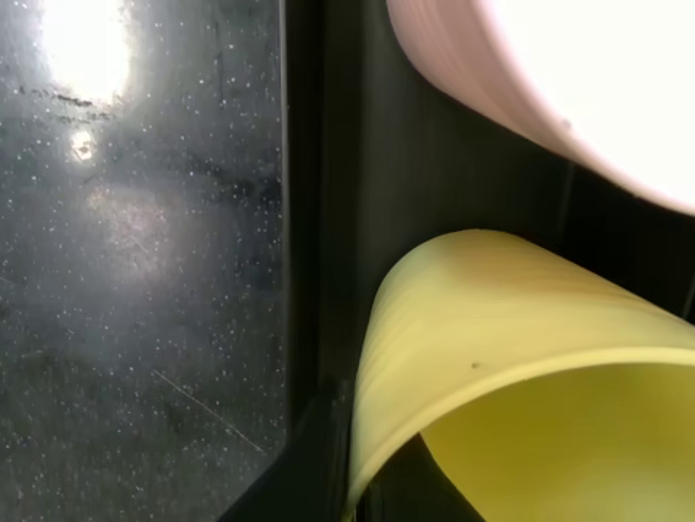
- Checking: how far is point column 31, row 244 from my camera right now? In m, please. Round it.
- approx. 0.12 metres
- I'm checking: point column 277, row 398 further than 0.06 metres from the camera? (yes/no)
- yes
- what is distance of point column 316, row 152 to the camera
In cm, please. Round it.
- approx. 13 centimetres
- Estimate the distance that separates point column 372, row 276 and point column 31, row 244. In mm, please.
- approx. 94 millimetres
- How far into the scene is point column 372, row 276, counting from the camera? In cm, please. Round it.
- approx. 14 centimetres
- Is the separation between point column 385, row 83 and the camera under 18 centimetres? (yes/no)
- yes
